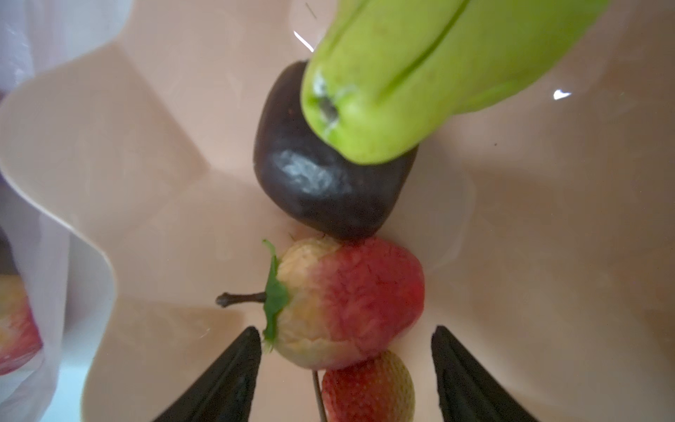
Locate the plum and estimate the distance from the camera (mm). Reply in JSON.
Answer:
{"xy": [321, 183], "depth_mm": 79}

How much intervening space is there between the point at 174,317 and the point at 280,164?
81mm

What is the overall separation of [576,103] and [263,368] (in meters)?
0.173

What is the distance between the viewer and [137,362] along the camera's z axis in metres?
0.092

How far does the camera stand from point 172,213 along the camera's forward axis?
101 millimetres

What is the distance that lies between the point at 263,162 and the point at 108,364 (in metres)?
0.090

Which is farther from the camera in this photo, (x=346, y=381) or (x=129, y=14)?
(x=346, y=381)

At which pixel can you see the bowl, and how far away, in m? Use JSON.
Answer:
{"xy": [146, 190], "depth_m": 0.093}

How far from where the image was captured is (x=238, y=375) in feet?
0.257

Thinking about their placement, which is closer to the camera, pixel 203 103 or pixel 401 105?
pixel 401 105

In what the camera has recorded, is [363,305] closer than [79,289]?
Yes

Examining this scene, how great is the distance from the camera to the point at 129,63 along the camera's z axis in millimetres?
82

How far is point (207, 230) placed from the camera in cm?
11.0

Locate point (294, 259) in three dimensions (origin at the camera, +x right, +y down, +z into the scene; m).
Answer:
(-0.021, 0.022, 0.102)

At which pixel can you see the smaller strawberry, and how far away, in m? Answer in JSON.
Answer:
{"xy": [368, 387], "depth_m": 0.102}

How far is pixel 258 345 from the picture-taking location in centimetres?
9.4

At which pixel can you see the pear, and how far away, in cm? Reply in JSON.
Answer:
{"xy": [420, 73], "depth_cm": 5.1}

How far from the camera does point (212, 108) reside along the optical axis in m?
0.099

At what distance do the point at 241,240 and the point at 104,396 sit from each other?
0.224 feet

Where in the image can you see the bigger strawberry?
(347, 299)

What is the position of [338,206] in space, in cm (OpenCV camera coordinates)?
(-0.2, 0.0, 8.3)

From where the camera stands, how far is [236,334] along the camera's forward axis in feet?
0.380
